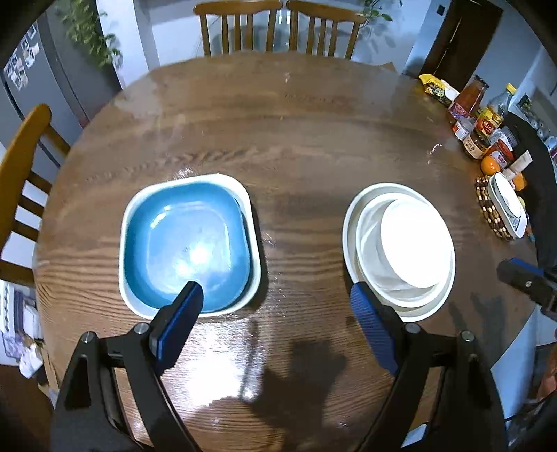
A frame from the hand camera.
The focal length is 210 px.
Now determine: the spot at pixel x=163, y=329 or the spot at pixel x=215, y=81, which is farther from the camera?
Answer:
the spot at pixel x=215, y=81
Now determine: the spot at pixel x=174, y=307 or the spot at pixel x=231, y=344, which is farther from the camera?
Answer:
the spot at pixel x=231, y=344
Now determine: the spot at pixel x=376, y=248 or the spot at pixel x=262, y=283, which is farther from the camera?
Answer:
the spot at pixel x=262, y=283
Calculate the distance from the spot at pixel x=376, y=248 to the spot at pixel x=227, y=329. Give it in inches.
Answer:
6.2 in
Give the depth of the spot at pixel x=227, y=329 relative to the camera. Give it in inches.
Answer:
7.4 in
